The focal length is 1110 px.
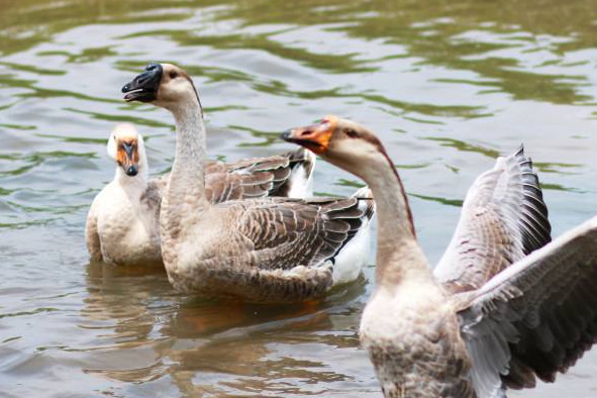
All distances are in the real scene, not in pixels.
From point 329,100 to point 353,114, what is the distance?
1.24 ft

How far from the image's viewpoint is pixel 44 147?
352 inches

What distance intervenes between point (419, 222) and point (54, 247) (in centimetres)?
248

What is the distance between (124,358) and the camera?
6049mm

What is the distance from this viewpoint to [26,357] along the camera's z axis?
19.8 feet

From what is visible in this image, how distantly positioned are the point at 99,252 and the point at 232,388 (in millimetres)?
2079

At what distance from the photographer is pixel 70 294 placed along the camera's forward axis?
22.8ft

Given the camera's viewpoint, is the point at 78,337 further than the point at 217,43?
No

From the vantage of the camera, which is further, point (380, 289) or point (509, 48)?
point (509, 48)

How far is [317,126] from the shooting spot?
4.04 meters

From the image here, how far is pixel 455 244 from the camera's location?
5352 millimetres

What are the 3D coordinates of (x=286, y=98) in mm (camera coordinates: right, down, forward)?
(-103, -860, 9489)

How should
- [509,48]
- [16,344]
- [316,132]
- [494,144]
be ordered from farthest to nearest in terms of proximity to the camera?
[509,48] → [494,144] → [16,344] → [316,132]

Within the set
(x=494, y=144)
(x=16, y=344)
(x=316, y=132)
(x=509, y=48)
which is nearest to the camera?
(x=316, y=132)

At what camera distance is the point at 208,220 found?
669 centimetres

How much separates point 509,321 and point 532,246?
115cm

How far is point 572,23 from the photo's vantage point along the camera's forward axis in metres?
10.8

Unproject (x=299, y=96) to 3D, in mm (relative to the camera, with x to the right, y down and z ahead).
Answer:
(9, -877, 9485)

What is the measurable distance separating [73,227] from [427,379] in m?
4.16

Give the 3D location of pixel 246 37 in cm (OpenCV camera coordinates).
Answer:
(-51, -160, 1102)

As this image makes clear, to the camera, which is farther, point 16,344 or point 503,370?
point 16,344

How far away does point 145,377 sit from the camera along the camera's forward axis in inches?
230

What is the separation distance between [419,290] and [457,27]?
6.93 metres
